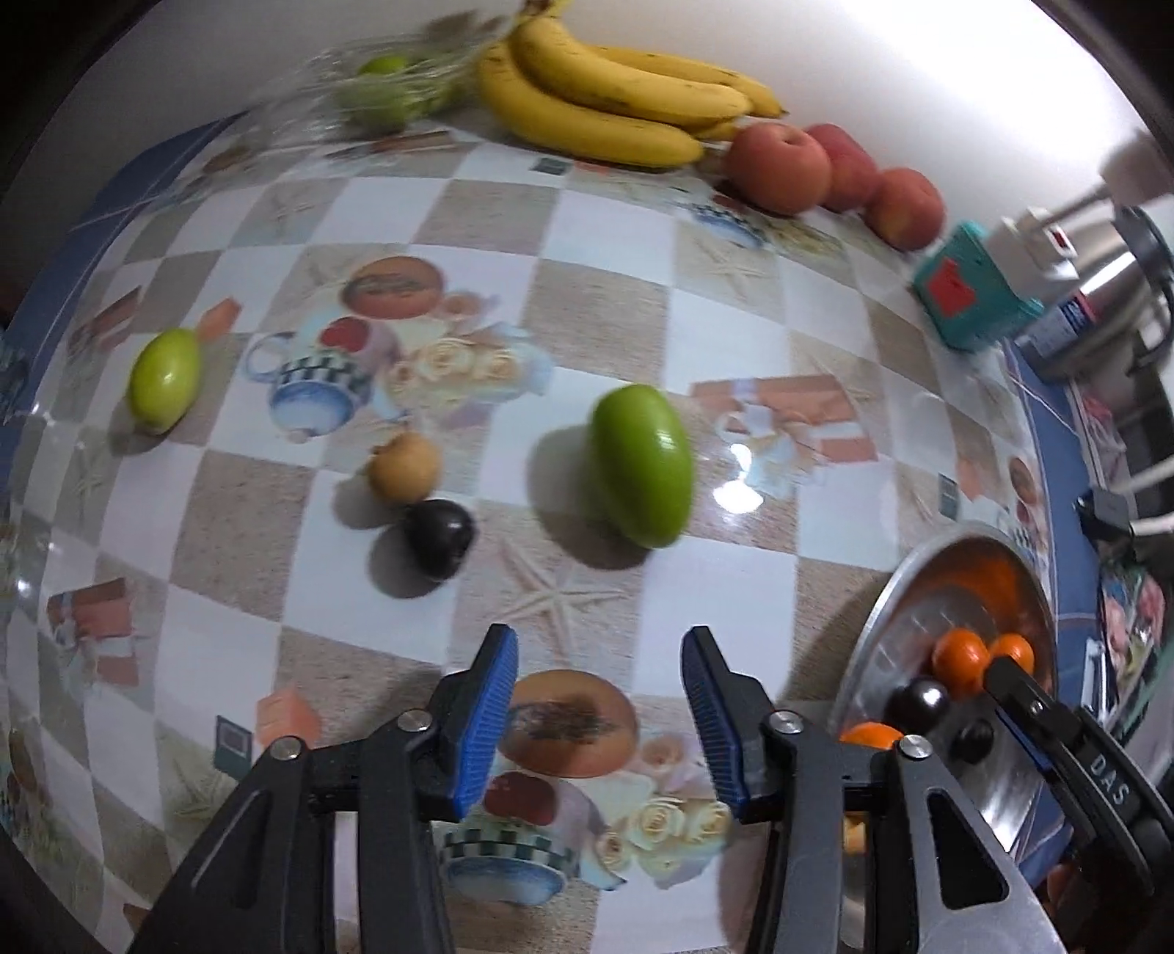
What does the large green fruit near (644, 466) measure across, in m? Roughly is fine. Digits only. 0.03
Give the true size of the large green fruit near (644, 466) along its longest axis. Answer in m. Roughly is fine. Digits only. 0.06
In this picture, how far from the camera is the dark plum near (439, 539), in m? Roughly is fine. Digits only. 0.14
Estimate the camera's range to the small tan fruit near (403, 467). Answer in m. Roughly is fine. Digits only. 0.14
